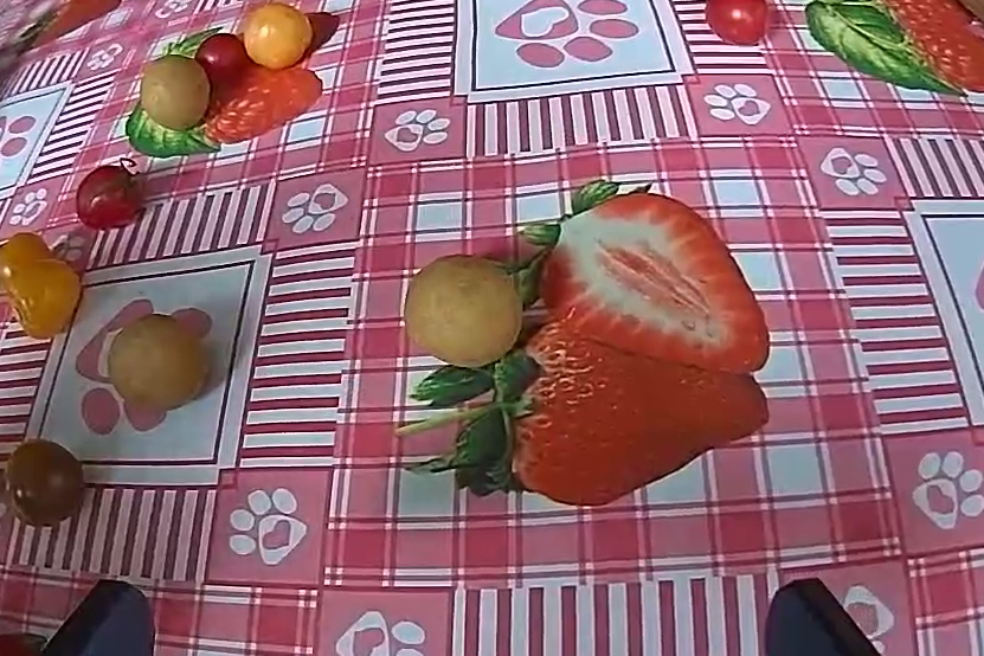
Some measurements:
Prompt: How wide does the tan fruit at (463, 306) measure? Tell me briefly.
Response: Approximately 1.0 inches.

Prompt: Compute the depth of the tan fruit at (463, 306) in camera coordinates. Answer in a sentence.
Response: It's about 6.2 inches away.

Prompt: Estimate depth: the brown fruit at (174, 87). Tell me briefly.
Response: About 8.7 inches.

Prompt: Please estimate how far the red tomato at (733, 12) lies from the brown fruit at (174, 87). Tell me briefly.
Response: Close to 7.3 inches.

